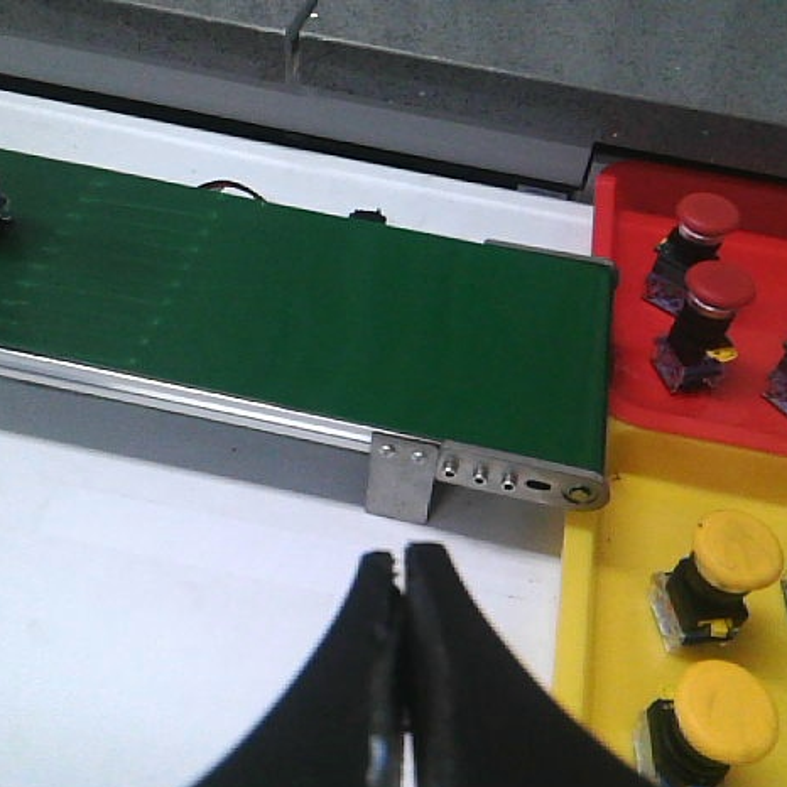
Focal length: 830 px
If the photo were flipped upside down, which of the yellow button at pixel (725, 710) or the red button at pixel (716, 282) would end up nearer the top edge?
the yellow button

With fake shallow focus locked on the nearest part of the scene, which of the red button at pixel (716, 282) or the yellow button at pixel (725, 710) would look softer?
the red button

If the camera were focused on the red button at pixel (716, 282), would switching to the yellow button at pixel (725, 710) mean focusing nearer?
yes

